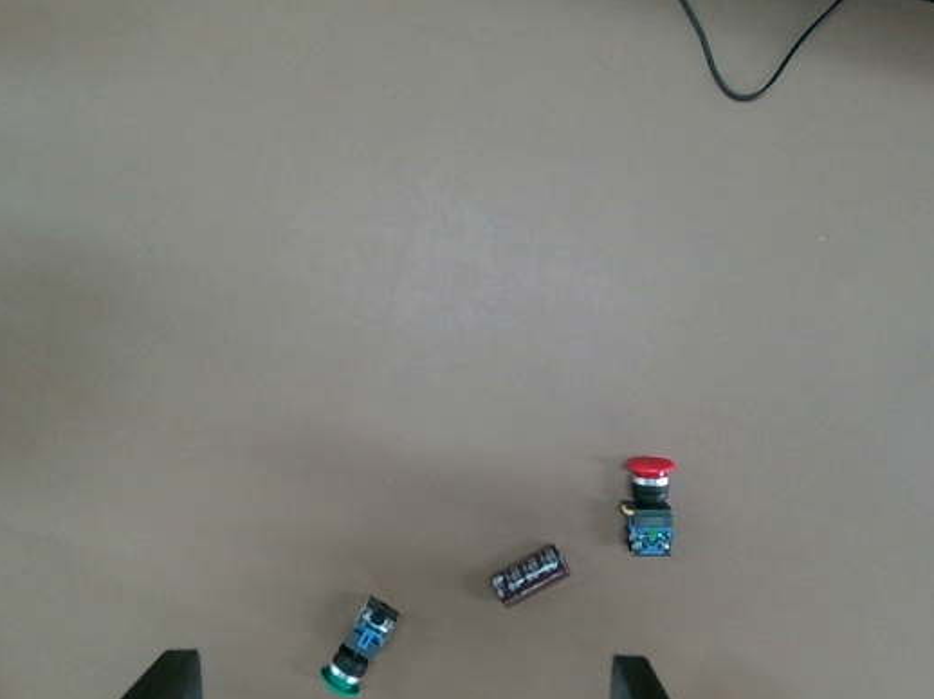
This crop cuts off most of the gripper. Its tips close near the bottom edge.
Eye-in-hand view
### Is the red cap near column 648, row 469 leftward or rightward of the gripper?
right

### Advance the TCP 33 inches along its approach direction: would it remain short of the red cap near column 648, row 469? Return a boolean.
false

